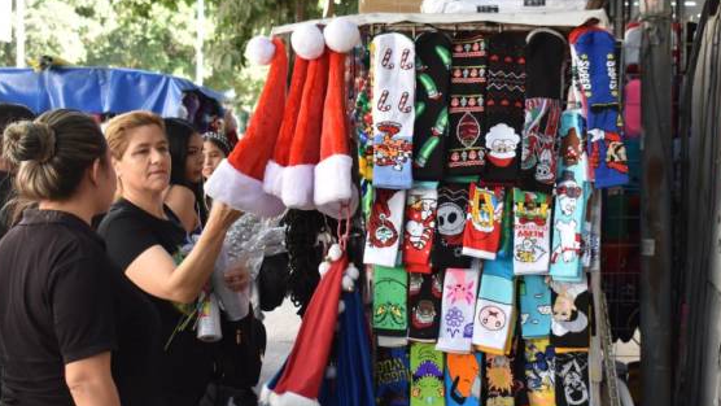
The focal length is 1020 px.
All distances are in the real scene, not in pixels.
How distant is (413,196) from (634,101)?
1.07 metres

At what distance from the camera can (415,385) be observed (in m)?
4.15

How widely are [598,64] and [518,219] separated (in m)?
0.67

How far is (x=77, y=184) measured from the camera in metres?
2.89

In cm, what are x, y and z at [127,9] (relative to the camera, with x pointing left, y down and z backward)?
(342, -284, -1493)

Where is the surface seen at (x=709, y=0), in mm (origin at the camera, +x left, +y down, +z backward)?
(-1504, -871, -4420)

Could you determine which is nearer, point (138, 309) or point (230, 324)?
point (138, 309)

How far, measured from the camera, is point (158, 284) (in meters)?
3.41

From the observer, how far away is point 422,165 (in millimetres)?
4047

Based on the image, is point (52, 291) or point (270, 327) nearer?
point (52, 291)

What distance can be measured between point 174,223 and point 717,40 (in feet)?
7.45

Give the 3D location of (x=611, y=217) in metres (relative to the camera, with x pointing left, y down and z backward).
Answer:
(-1.12, 0.06, -4.62)

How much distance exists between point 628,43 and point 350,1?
7510mm

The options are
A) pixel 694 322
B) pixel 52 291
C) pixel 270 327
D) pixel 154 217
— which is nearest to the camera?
pixel 52 291

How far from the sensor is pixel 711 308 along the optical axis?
13.4 ft

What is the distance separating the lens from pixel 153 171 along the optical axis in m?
3.55

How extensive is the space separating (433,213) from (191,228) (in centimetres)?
132

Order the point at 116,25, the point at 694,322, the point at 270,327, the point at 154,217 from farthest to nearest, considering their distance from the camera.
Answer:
the point at 116,25 → the point at 270,327 → the point at 694,322 → the point at 154,217

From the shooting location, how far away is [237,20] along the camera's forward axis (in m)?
11.8

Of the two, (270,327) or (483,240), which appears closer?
(483,240)

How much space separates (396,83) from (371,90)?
4.5 inches

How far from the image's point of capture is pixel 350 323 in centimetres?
407

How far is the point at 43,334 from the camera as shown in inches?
107
